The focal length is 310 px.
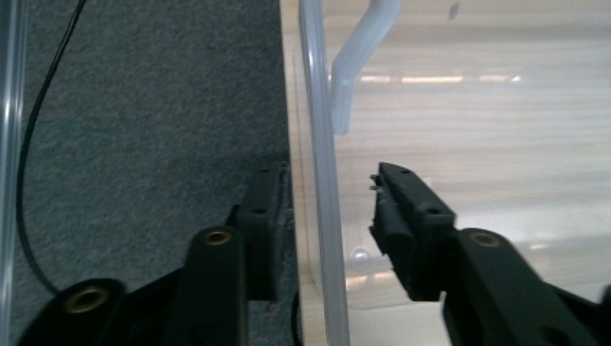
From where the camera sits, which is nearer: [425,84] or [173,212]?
[425,84]

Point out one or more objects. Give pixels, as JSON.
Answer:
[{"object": "clear plastic bin", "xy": [322, 179]}]

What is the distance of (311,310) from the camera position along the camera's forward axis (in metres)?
0.17

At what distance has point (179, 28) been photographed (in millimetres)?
830

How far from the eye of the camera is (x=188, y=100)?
812 millimetres

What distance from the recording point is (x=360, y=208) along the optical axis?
0.18 m

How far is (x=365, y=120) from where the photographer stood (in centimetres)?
18.8

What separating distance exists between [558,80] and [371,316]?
0.19 metres

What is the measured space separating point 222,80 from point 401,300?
77.5 cm

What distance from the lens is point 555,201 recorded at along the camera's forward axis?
0.640ft

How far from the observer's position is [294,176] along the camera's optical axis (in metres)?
0.18

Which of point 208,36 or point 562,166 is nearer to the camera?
point 562,166

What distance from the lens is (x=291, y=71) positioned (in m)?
0.19

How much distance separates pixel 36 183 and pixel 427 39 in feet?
3.04

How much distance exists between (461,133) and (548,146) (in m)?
0.06

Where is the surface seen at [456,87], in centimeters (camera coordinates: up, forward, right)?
(5.4, 19.6, 9.5)

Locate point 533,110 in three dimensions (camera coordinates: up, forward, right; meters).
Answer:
(0.041, 0.200, 0.147)

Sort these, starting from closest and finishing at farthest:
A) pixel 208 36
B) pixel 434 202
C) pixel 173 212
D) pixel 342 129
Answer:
pixel 434 202, pixel 342 129, pixel 173 212, pixel 208 36
